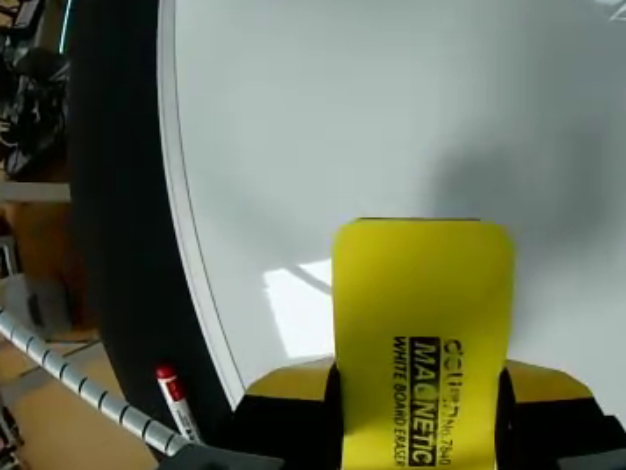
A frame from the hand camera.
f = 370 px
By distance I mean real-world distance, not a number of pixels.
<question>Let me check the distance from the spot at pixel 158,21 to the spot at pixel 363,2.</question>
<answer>Around 16.3 cm.</answer>
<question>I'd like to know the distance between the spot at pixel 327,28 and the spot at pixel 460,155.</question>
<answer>Around 11.0 cm.</answer>
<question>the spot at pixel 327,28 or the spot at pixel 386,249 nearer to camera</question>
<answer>The spot at pixel 386,249.</answer>
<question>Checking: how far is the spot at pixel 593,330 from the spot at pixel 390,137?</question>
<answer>Around 16.5 cm.</answer>
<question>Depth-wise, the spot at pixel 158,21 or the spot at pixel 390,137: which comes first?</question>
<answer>The spot at pixel 390,137.</answer>
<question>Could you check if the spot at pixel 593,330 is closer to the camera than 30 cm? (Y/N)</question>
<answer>Y.</answer>
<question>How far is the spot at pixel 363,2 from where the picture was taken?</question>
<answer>Around 18.8 cm.</answer>
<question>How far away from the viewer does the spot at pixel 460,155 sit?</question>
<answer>Around 18.0 cm.</answer>
